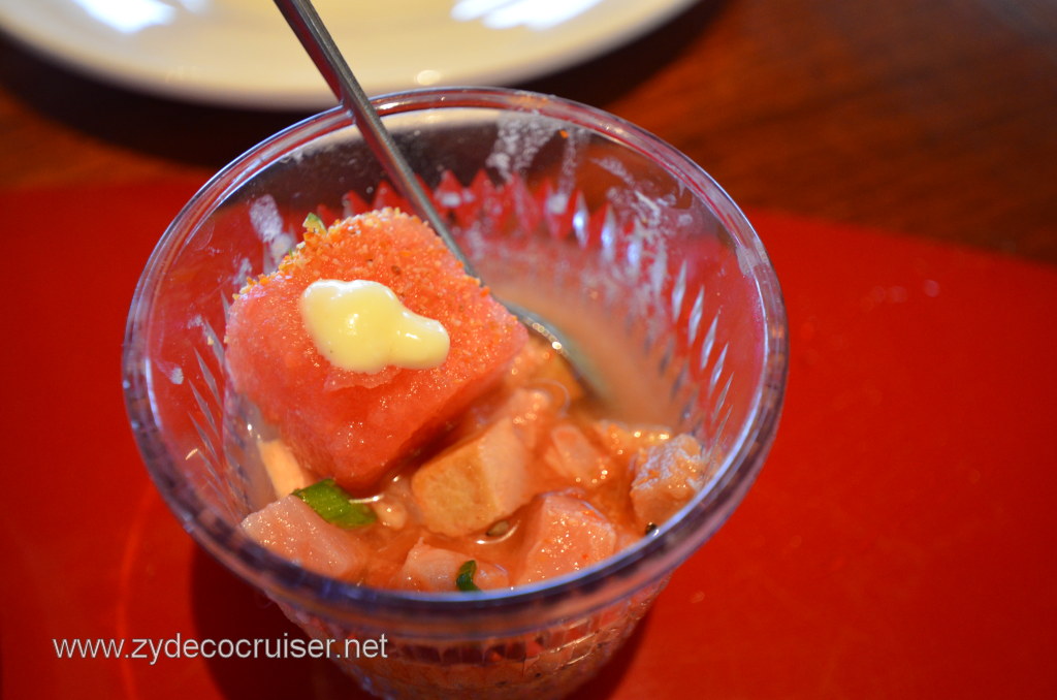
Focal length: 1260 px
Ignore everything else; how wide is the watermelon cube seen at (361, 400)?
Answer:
around 30 millimeters
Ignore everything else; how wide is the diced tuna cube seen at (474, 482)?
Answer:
around 11 millimeters
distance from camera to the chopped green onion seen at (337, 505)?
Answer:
around 156 millimeters
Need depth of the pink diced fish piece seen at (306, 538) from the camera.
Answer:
around 148 millimeters
